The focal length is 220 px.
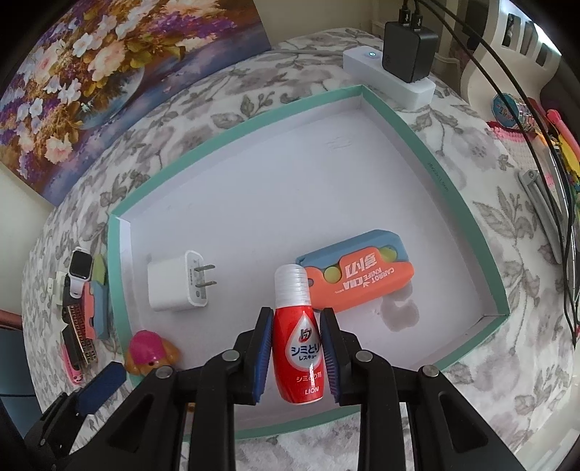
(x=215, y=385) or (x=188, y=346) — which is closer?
(x=215, y=385)

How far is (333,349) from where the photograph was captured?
87 mm

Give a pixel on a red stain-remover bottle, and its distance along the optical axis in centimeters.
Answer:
[297,348], 10.4 centimeters

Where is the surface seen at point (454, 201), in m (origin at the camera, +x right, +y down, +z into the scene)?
(0.118, -0.039, 0.130)

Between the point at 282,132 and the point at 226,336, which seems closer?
the point at 226,336

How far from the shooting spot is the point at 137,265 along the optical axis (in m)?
0.19

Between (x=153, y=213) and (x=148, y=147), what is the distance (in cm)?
12.8

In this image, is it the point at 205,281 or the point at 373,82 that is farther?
the point at 373,82

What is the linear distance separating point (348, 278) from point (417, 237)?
0.07m

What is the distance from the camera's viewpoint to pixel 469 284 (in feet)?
0.43

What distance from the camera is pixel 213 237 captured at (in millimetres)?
177

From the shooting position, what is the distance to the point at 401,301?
14.1cm

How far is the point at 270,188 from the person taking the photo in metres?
0.18

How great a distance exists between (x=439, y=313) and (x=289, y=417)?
13.5 cm

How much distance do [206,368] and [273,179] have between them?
0.15 meters

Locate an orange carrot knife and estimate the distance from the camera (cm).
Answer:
(357, 281), 12.8 cm

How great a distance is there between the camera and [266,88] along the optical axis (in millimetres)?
216

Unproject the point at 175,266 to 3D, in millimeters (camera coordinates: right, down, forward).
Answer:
(-87, 8, 146)

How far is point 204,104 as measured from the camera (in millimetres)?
234
